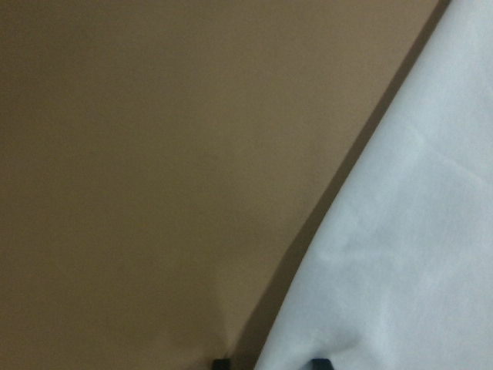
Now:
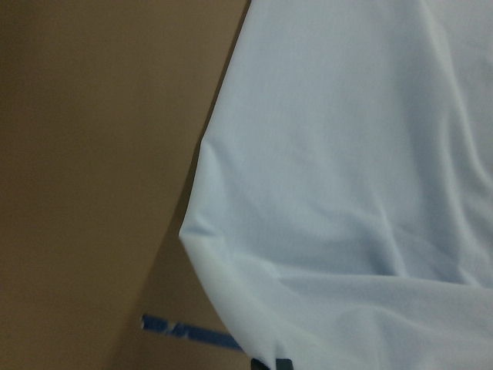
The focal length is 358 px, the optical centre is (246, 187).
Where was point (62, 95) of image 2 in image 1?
[57, 81]
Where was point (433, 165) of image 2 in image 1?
out of view
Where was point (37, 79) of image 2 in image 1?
[30, 44]
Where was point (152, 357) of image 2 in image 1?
out of view
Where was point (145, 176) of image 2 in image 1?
[137, 249]
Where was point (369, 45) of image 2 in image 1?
out of view
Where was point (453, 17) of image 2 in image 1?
out of view
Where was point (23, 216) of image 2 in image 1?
out of view
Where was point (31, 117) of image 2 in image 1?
out of view
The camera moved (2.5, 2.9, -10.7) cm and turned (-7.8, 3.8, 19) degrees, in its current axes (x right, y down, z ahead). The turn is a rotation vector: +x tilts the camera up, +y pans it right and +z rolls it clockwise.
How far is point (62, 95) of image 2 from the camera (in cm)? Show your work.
In image 1: (57, 81)
Lens distortion: small
Corrected for the turn = (57, 81) rotated by (7.8, -3.8, -19) degrees = (-18, 99)
Shift in x = -18 - 62 = -80 px
Pixels from centre = -18 - 246 = -264 px
Depth = (focal length × move right - pixels from centre × move ahead) / shift = (358 × 2.5 - (-264) × (-10.7)) / (-80) = (895 - 2824.8) / (-80) = -1929.8 / (-80) = 24.1 cm
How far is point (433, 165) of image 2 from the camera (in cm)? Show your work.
In image 1: out of view, so can't triangulate
Estimated depth ≈ 30.2 cm
